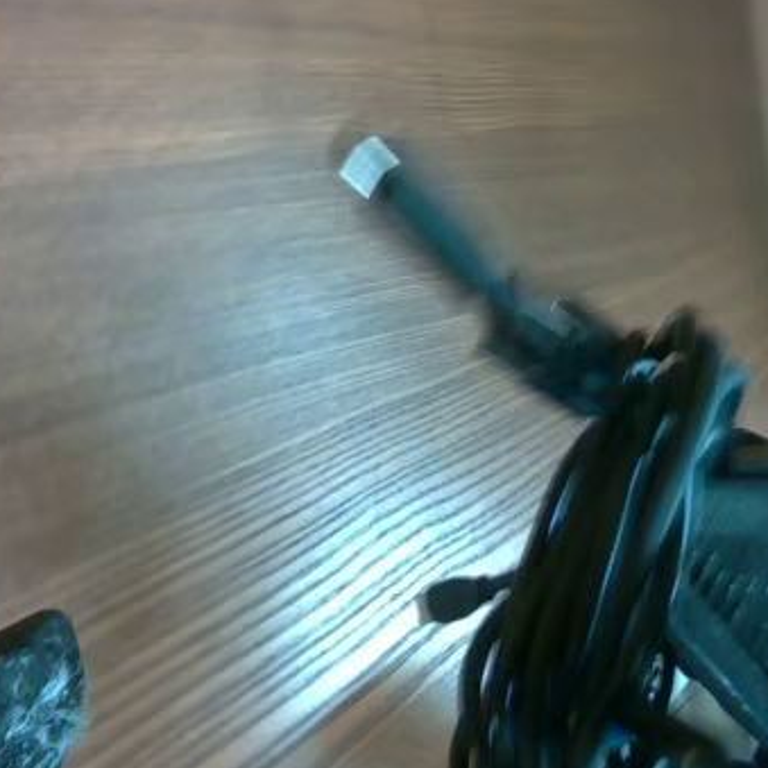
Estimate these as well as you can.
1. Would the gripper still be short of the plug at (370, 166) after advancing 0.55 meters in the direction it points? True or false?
False.
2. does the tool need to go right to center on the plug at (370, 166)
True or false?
False.
